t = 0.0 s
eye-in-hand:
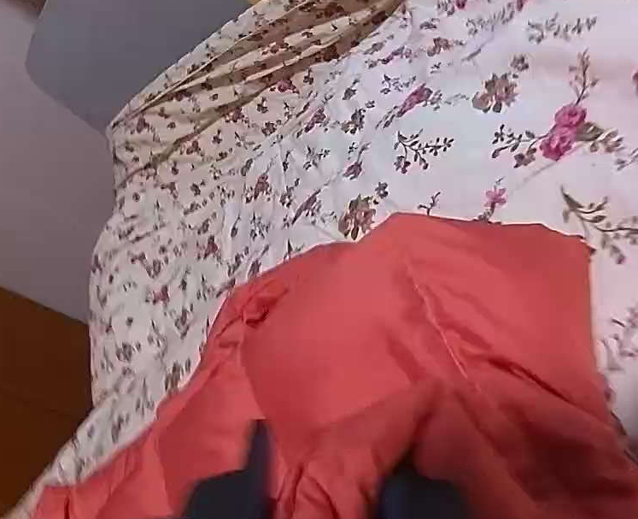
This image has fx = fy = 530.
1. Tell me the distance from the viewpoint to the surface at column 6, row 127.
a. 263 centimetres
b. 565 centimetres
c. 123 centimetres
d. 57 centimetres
c
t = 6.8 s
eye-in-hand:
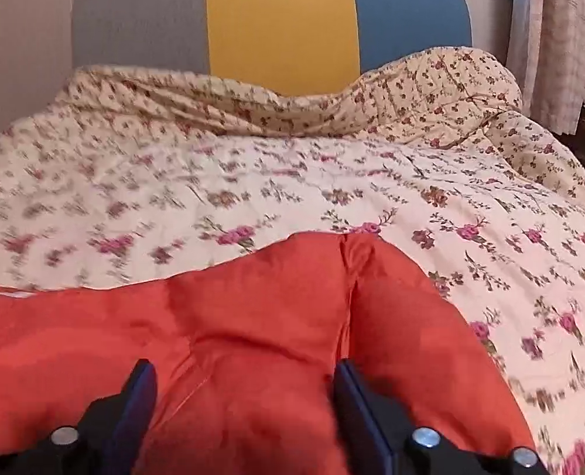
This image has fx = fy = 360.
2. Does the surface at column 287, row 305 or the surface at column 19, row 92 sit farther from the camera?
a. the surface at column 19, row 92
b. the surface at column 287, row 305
a
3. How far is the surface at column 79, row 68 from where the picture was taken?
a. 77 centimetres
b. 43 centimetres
a
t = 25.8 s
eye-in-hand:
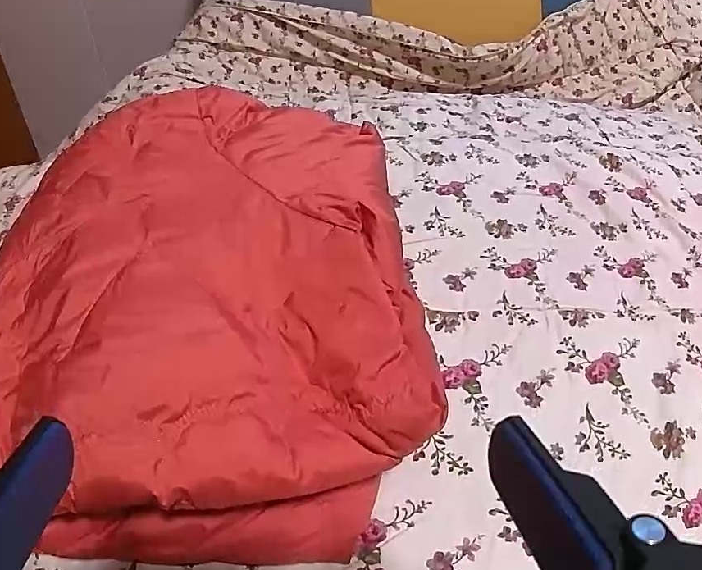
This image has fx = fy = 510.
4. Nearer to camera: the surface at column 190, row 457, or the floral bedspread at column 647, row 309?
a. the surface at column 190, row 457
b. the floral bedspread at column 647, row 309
a
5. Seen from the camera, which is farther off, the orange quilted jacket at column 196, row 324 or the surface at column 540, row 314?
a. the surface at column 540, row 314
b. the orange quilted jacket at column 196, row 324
a
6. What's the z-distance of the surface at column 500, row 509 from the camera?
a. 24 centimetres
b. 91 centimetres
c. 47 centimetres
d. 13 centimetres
a
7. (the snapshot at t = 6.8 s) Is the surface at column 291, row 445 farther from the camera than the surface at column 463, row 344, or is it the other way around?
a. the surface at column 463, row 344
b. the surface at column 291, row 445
a
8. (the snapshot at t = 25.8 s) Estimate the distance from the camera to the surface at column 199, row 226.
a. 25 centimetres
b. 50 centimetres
a
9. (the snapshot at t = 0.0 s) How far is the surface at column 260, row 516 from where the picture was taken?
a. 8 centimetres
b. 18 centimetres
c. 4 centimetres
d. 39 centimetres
a
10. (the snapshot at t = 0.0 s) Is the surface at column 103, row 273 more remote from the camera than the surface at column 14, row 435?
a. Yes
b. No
b
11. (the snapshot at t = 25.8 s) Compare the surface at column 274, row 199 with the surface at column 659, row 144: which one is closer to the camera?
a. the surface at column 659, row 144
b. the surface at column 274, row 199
b
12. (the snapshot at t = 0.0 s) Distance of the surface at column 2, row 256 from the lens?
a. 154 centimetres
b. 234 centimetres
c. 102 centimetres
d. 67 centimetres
a
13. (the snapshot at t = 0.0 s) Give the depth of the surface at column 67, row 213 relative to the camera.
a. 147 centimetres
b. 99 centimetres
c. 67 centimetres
a
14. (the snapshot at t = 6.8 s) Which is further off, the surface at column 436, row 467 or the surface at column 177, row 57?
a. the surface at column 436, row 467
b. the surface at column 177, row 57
b
